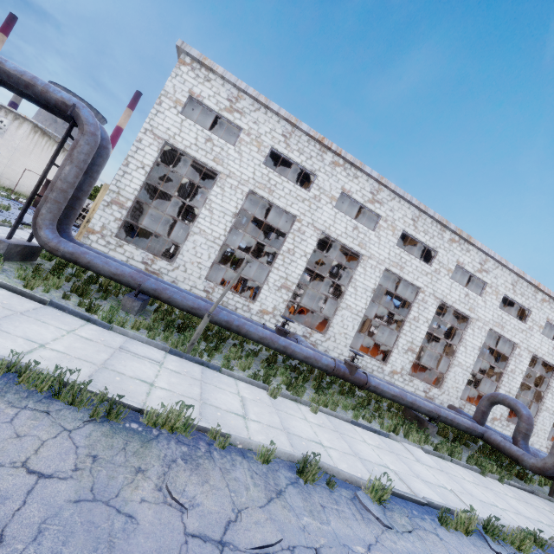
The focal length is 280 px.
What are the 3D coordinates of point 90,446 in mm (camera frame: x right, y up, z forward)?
(-2244, -2036, 3332)

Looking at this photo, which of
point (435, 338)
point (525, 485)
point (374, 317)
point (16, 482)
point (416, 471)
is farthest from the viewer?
point (435, 338)

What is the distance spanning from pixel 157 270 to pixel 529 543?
1455cm

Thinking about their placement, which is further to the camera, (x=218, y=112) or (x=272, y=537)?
(x=218, y=112)

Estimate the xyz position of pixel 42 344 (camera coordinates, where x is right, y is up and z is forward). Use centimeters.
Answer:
(-420, -120, 497)

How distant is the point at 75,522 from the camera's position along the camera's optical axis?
97.3 inches

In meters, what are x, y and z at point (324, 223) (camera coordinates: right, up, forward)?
(2.60, 2.94, 15.27)

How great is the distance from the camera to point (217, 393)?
6379 millimetres

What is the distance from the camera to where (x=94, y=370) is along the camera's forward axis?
492 cm

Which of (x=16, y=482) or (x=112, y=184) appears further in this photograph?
(x=112, y=184)

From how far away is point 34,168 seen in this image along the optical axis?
3284 centimetres

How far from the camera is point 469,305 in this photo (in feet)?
59.1

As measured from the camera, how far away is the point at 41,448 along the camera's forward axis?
3.00m

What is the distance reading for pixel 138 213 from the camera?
679 inches

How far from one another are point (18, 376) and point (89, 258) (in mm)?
5824

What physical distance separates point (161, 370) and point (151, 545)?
389 cm

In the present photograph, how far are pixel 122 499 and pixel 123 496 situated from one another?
4 centimetres

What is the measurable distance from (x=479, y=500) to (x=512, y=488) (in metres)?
4.52

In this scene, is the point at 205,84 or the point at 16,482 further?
the point at 205,84

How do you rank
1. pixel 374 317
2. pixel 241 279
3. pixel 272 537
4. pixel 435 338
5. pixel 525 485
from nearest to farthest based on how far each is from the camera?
pixel 272 537 < pixel 525 485 < pixel 241 279 < pixel 374 317 < pixel 435 338

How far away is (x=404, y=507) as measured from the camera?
5371mm

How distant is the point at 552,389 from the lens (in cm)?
2022

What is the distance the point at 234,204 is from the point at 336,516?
12.6 metres
